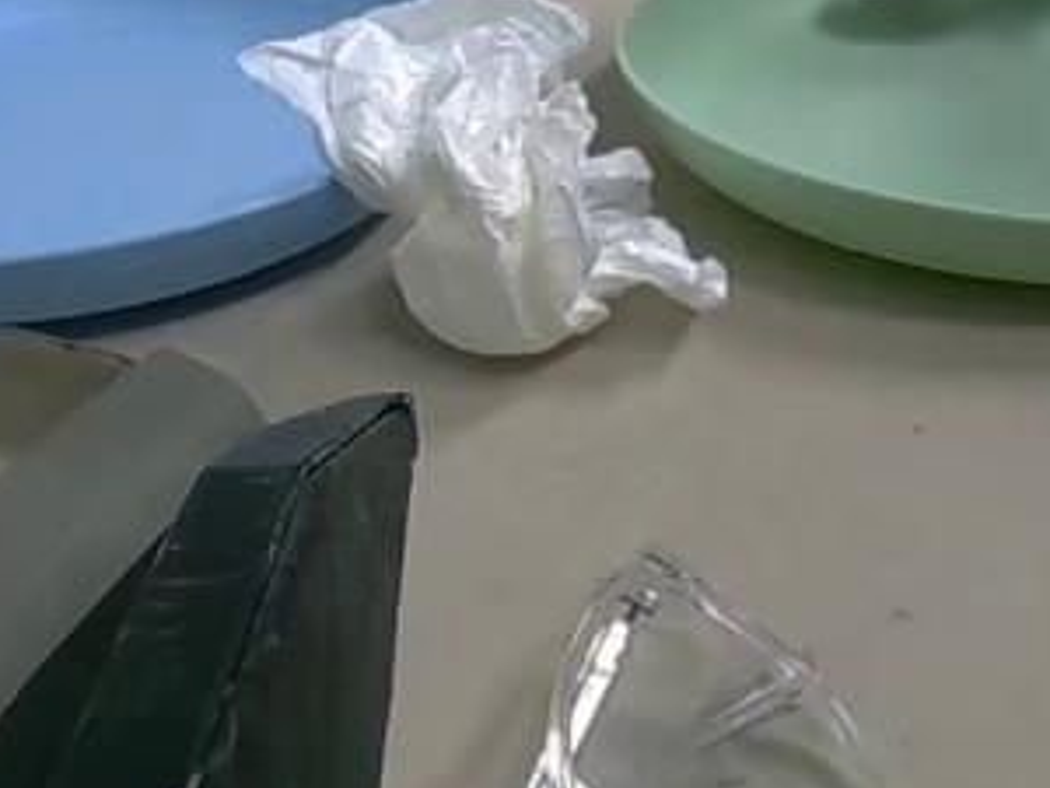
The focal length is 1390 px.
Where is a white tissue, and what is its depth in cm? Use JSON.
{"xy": [449, 120], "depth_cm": 24.4}
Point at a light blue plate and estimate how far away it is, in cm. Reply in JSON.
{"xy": [15, 138], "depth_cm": 33.0}
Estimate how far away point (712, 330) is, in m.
0.263
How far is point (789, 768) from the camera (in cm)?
17.6
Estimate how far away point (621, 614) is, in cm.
19.9
